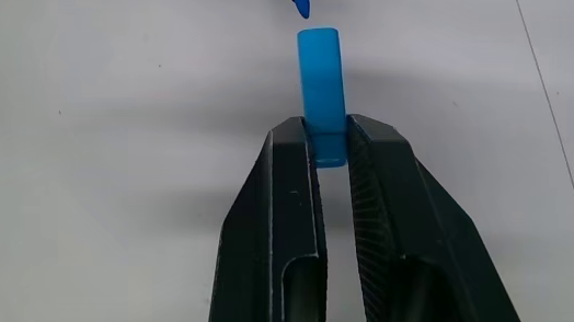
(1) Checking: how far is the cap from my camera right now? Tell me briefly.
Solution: That's 3.9 inches.
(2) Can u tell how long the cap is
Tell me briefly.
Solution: 1.3 inches or so.
